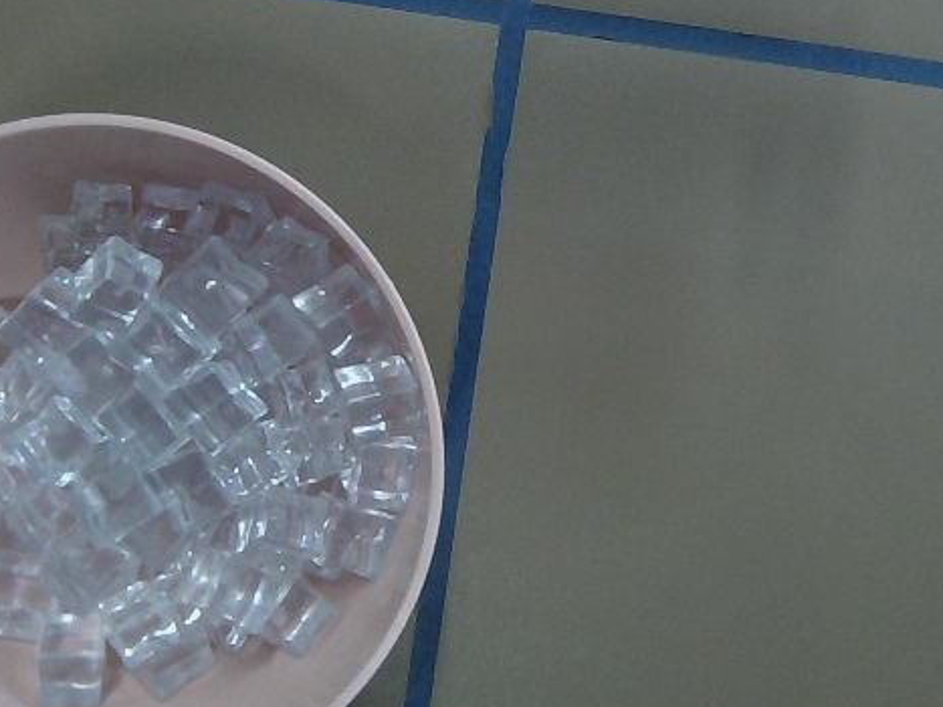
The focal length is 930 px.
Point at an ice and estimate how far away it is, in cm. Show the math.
Position in the image: (71, 647)
Edge pixels: (39, 661), (103, 661)
Size in the image = 103 - 39 = 64 px
Actual size ≈ 2.1 cm
Distance = focal length * actual size / size in the image = 930 * 2.1 / 64 = 30.5 cm
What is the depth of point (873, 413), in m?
0.368
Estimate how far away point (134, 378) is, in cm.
30.6
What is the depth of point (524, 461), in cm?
36.7
